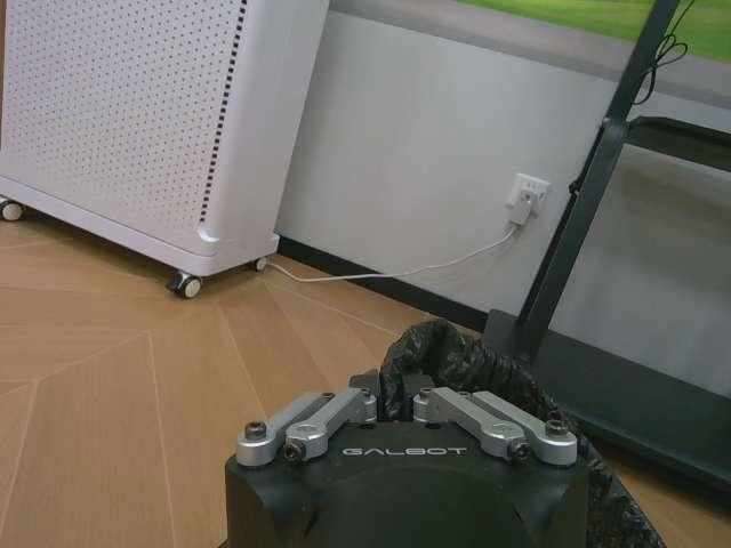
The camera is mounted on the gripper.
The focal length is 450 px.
Does point (85, 258) lie beyond 80 inches of the camera? Answer yes or no. No.
Am I right that point (641, 207) is closer to the camera than point (645, 428), or not? Answer yes or no. No.
Camera-wise, point (316, 75) or point (207, 169), which is closer? Point (207, 169).
Can you estimate how far point (207, 169) is from point (316, 75)? Round it. 21 inches.
what is the distance from camera to point (404, 117) minus the distance to point (109, 442)
Round it. 26 inches.
